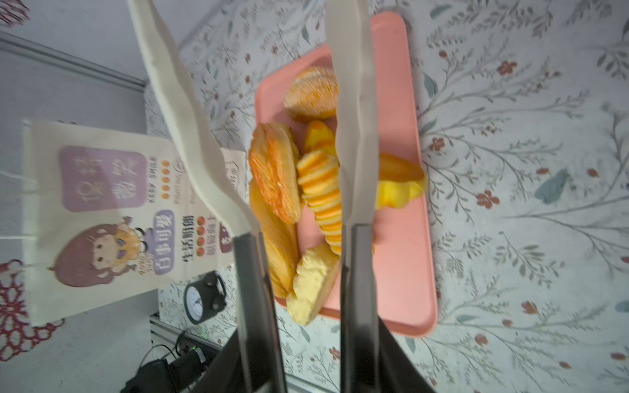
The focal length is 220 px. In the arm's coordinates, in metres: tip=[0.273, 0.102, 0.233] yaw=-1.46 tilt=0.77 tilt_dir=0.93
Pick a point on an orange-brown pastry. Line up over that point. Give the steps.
Orange-brown pastry: at (274, 154)
Spot straight below the gripper: (411, 239)
Error right in the image: about -0.120 m
Error up in the image: about 0.094 m
Image right, in the arm's axes = (cos(yaw), sin(yaw)) = (cos(-1.46), sin(-1.46)) = (0.111, -0.994)
Image up, in the arm's axes = (-sin(yaw), cos(yaw)) = (0.994, 0.111)
Move = error right * image right + error up * image up = -0.120 * (0.111, -0.994) + 0.094 * (0.994, 0.111) = (0.080, 0.130) m
Goal = tip + move = (0.273, 0.102) + (0.080, 0.130) = (0.353, 0.232) m
Length of the move = sqrt(0.080^2 + 0.130^2) = 0.153 m
Lined up before the move (within 0.02 m)? 0.153 >= 0.02, so no
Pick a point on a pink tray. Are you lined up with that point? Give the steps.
Pink tray: at (403, 258)
Spot straight below the gripper: (411, 239)
Error right in the image: about -0.011 m
Error up in the image: about -0.024 m
Image right, in the arm's axes = (cos(yaw), sin(yaw)) = (cos(-1.46), sin(-1.46)) = (0.111, -0.994)
Image up, in the arm's axes = (-sin(yaw), cos(yaw)) = (0.994, 0.111)
Move = error right * image right + error up * image up = -0.011 * (0.111, -0.994) + (-0.024) * (0.994, 0.111) = (-0.025, 0.008) m
Goal = tip + move = (0.273, 0.102) + (-0.025, 0.008) = (0.248, 0.110) m
Length of the move = sqrt((-0.025)^2 + 0.008^2) = 0.026 m
Lined up (within 0.02 m)? 0.026 >= 0.02, so no
